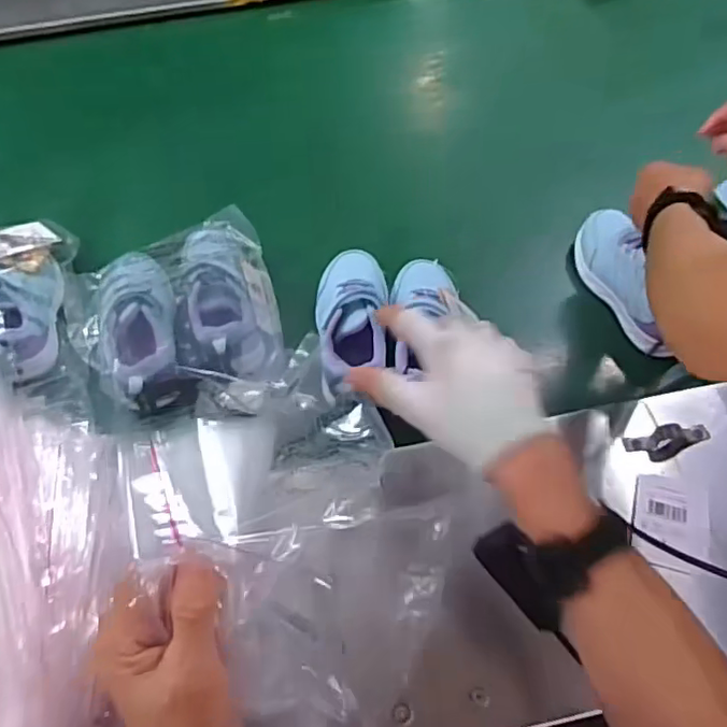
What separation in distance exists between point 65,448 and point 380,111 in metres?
0.849

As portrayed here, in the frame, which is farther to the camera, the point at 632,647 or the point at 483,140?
the point at 483,140

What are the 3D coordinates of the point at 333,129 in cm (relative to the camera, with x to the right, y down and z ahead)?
(-5.0, -38.4, 104.5)

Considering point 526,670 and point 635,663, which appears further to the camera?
point 526,670

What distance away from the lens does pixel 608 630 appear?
359 millimetres

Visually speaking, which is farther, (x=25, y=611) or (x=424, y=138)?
(x=424, y=138)

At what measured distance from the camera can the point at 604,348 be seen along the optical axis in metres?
0.683

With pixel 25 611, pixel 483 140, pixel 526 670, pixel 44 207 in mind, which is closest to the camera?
pixel 25 611

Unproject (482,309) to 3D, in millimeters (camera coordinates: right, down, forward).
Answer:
(204, -92, 1092)

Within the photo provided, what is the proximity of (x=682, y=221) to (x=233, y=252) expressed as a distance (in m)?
0.406

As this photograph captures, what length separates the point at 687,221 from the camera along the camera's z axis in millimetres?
498

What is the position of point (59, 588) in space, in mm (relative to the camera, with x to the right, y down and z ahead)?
(-163, 121, 318)

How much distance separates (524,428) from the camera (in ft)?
1.293

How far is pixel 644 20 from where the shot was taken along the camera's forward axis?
0.948 m

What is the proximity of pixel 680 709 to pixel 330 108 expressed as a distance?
952mm

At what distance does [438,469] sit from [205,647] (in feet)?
0.978

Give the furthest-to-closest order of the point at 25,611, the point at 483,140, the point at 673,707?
the point at 483,140 → the point at 673,707 → the point at 25,611

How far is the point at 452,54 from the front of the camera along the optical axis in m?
1.046

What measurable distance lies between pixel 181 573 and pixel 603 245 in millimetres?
569

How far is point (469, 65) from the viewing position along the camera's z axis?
1.044m

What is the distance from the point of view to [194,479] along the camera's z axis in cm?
33.2

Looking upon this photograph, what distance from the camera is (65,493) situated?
0.352 m

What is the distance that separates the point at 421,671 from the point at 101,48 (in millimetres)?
959
